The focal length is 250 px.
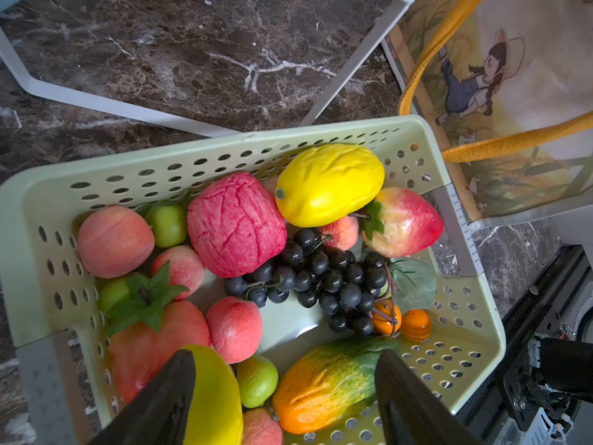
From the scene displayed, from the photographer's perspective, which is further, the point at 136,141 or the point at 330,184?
the point at 136,141

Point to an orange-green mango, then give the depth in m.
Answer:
(324, 381), 0.181 m

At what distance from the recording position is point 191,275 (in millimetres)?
162

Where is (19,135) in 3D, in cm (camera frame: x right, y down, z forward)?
(-19.1, -5.6, 16.2)

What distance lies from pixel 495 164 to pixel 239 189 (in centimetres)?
33.3

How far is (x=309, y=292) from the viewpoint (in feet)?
0.688

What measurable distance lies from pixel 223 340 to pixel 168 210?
0.090 meters

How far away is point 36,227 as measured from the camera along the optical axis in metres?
0.103

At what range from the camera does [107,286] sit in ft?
0.482

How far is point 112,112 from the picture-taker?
19.0 centimetres

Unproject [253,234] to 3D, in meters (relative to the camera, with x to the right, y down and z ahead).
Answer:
(-0.028, 0.007, 0.156)

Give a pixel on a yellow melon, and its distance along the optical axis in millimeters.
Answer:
(330,184), 155 millimeters

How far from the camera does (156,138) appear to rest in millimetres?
203

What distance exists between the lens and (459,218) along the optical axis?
22.9cm

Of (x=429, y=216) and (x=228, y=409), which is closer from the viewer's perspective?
(x=228, y=409)

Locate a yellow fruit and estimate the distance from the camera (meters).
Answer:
(216, 393), 0.105 meters

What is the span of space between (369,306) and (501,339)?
0.117m

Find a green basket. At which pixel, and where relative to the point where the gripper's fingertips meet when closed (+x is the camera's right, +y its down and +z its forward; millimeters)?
(28, 215), offset (-108, -54, 5)

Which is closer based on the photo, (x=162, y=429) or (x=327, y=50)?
(x=162, y=429)

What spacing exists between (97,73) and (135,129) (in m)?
0.050

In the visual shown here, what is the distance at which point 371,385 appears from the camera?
19.4cm
